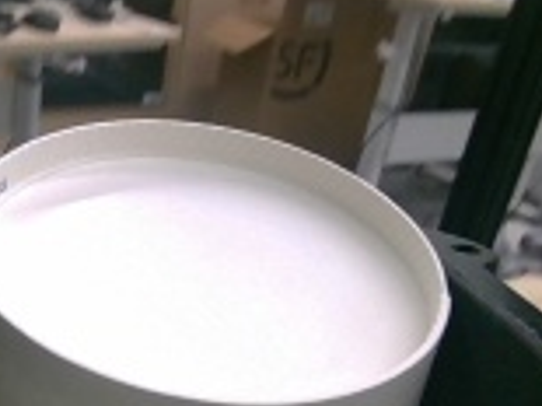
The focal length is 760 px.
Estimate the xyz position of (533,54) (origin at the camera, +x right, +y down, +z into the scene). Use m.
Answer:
(0.422, -0.244, 1.422)

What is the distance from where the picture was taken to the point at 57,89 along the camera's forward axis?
2.73 m

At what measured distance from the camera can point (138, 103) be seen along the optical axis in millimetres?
2953

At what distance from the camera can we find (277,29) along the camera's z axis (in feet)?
8.50

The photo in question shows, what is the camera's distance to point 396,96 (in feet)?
7.82

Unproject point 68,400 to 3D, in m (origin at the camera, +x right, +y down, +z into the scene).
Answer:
(-0.020, 0.020, 0.072)

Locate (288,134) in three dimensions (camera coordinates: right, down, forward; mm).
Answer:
(44, -238, 2808)

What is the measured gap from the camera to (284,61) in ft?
8.72

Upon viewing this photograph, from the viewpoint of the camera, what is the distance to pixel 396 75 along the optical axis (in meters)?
2.37

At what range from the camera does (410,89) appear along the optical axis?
97.01 inches

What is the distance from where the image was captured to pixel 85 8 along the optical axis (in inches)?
66.13

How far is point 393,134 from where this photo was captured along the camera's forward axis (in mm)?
2397
